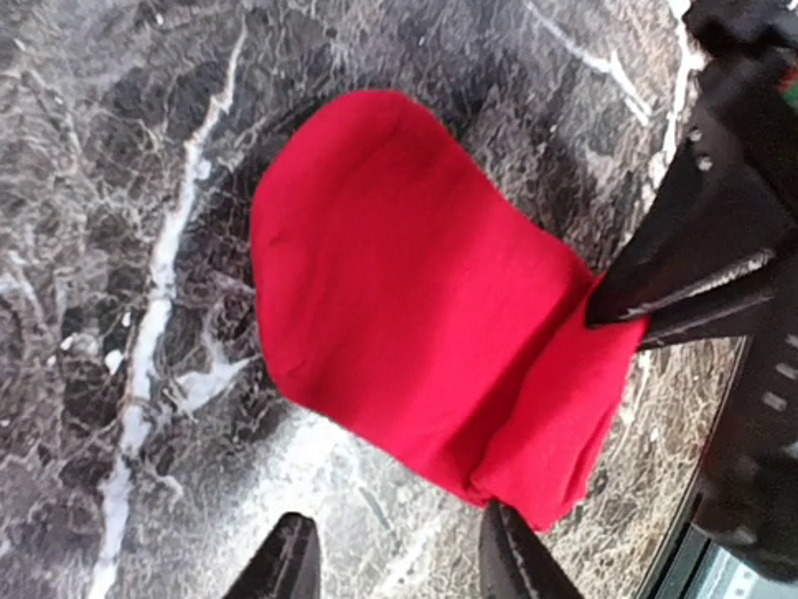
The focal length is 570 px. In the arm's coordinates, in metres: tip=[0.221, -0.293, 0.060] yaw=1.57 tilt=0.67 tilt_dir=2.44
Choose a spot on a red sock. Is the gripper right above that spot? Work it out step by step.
Red sock: pixel (421, 312)
Going straight down, the gripper lands at: (304, 451)
Error right in the picture ≈ 0.029 m
Error up in the picture ≈ 0.036 m
Picture right, in the arm's axes = (cos(yaw), sin(yaw)) = (cos(1.57), sin(1.57)) = (0.001, 1.000)
Picture up, in the arm's axes = (-sin(yaw), cos(yaw)) = (-1.000, 0.001)
Move = error right × picture right + error up × picture up = 0.029 × (0.001, 1.000) + 0.036 × (-1.000, 0.001) = (-0.036, 0.029) m
Goal = tip + move = (0.221, -0.293) + (-0.036, 0.029) = (0.185, -0.264) m
Distance to move = √((-0.036)² + 0.029²) = 0.046 m
Lined up (within 0.02 m)? 0.046 ≥ 0.02, so no
